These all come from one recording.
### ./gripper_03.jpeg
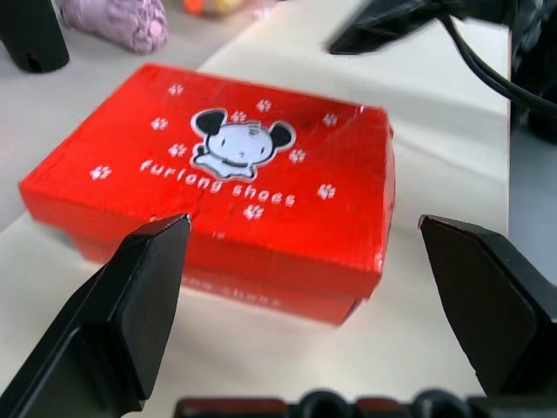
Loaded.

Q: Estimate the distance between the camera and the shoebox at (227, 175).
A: The shoebox at (227, 175) appears at a camera distance of 18.9 cm.
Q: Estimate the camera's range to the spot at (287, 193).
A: The spot at (287, 193) appears at a camera distance of 18.4 cm.
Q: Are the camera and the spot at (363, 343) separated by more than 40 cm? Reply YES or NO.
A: NO
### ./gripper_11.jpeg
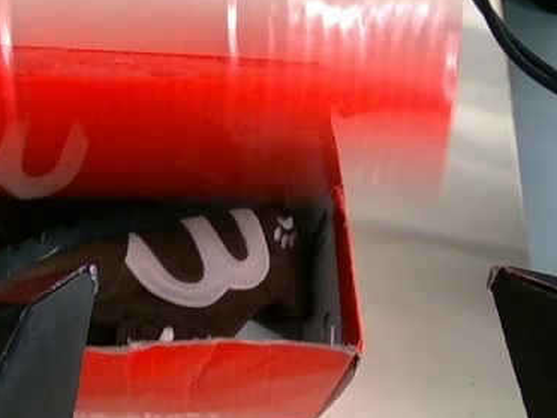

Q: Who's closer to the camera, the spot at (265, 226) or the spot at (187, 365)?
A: Depth-wise, of the spot at (265, 226) and the spot at (187, 365), the nearer is the spot at (187, 365).
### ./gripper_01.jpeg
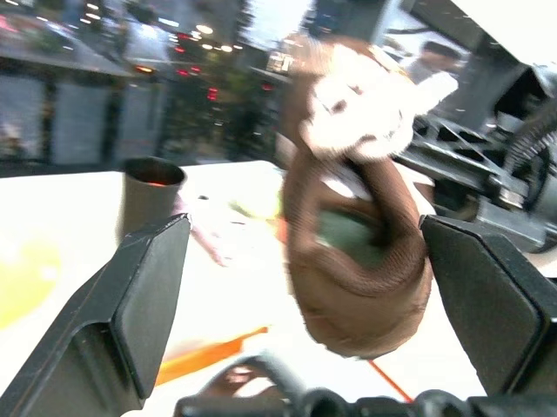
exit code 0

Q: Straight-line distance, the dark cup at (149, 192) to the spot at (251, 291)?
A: The straight-line distance between the dark cup at (149, 192) and the spot at (251, 291) is 17.1 cm.
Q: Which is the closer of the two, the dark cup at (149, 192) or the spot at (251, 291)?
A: Between the dark cup at (149, 192) and the spot at (251, 291), the lens is nearest to the dark cup at (149, 192).
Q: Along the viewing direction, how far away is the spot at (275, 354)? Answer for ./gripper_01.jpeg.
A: Looking through the camera, the spot at (275, 354) is about 33.2 cm away.
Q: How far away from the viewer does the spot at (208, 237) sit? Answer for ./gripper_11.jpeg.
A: The spot at (208, 237) sits 21.4 cm from the camera.
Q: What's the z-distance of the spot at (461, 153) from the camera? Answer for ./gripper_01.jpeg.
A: The spot at (461, 153) is at a depth of 14.1 cm.
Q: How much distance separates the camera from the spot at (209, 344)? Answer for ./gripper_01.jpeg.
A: The camera is separated from the spot at (209, 344) by 32.8 cm.
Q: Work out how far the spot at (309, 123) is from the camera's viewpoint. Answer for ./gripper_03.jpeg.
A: From the lens, the spot at (309, 123) is about 22.5 cm away.
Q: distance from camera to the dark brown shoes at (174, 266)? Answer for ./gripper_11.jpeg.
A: Measured from the camera, the dark brown shoes at (174, 266) are 20.4 cm away.
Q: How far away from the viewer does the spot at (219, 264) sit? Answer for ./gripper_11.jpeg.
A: Measured from the camera, the spot at (219, 264) is 21.1 cm away.
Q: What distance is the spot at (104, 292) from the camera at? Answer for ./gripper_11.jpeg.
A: From the lens, the spot at (104, 292) is about 19.7 cm away.
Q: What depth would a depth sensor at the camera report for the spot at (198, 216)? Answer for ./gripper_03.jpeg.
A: The estimated depth of the spot at (198, 216) from the camera is 17.0 cm.
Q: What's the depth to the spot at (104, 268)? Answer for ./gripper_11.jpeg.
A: In camera coordinates, the spot at (104, 268) has a depth of 19.7 cm.
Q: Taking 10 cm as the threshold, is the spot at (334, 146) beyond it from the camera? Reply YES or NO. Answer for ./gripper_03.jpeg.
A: YES
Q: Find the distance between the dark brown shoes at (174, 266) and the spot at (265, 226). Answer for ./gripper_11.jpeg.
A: In the real scene, the dark brown shoes at (174, 266) and the spot at (265, 226) are separated by 4.0 cm, point to point.
